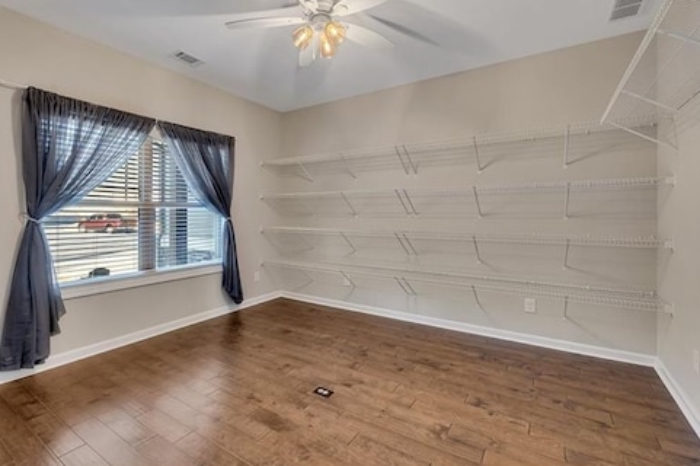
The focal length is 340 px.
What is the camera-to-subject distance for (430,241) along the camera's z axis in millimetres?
3594

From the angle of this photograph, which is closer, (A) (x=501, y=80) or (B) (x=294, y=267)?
(A) (x=501, y=80)

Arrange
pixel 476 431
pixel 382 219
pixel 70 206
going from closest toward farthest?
pixel 476 431, pixel 70 206, pixel 382 219

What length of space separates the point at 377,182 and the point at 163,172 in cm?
225

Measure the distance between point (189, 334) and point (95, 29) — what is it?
2.69 metres

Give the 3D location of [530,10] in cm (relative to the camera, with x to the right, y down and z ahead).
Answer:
(124, -155, 232)

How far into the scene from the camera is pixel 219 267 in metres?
3.81

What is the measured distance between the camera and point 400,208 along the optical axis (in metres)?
3.74

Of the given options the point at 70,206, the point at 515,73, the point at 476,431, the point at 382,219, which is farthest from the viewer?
the point at 382,219

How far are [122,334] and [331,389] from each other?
6.46 feet

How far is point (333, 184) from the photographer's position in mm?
4200

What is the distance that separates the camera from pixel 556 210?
9.85ft

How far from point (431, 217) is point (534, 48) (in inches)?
68.4

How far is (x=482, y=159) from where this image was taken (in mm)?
3273

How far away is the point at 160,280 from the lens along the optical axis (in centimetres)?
325

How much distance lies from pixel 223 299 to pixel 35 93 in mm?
2495

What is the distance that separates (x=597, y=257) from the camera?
2.89 metres

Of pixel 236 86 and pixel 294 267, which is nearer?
pixel 236 86

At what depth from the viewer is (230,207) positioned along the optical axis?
3.87 m

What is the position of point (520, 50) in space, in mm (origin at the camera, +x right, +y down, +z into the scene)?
(1455, -1585, 2899)

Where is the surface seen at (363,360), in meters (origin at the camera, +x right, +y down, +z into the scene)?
(0.09, 0.99, 2.82)

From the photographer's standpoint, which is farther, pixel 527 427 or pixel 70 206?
pixel 70 206

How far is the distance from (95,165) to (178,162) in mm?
784
